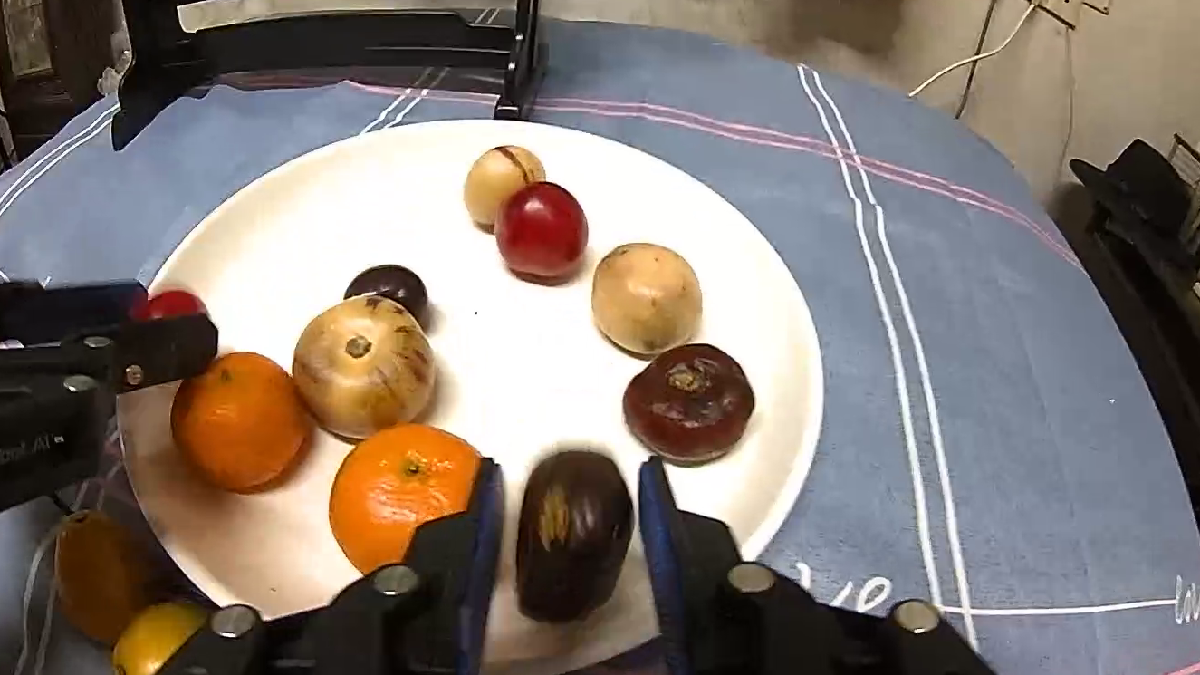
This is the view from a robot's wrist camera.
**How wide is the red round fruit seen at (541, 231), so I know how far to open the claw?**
3.7 centimetres

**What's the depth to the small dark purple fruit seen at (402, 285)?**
19.3 centimetres

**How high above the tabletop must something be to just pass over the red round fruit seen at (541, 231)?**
3.3 centimetres

